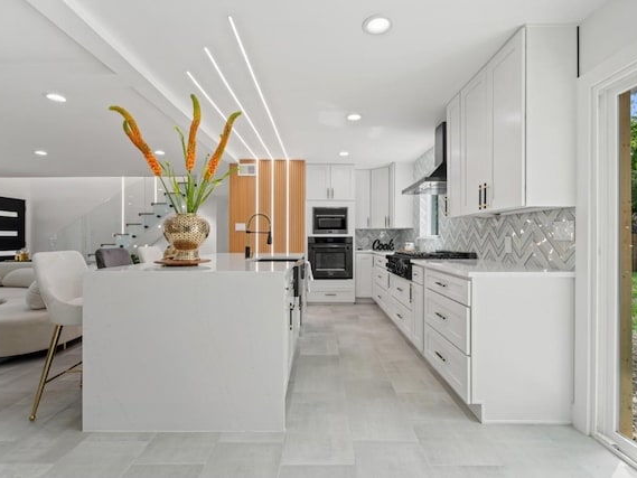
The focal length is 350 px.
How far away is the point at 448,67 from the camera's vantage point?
99.6 inches

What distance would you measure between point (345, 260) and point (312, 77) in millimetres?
3368

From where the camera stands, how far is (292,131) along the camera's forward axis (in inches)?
160

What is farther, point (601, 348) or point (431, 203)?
point (431, 203)

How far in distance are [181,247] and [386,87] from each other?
203 cm

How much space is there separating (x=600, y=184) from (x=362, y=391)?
6.19 feet

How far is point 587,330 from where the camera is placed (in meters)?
1.87

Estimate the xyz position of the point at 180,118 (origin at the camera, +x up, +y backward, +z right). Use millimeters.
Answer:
(1163, -3422, -1323)

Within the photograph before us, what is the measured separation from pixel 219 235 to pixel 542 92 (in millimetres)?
8953

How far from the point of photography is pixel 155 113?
3.52 meters

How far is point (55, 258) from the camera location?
216 centimetres

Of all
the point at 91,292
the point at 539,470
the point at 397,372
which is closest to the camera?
the point at 539,470

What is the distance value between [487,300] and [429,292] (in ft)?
2.41

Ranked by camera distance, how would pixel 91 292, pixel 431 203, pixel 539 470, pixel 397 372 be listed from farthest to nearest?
pixel 431 203 > pixel 397 372 > pixel 91 292 > pixel 539 470

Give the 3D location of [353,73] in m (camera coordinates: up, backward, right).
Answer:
(1.24, -2.63, 0.26)

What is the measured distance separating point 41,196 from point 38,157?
4016 mm

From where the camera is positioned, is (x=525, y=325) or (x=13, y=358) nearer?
(x=525, y=325)

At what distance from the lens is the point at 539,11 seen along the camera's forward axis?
1893mm

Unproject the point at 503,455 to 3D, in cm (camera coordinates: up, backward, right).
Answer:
(-105, -169, 89)

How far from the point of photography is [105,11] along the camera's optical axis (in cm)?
196

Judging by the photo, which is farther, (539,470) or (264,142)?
(264,142)

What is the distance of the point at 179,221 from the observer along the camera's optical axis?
2.02 meters

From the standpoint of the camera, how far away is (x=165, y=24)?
6.78ft
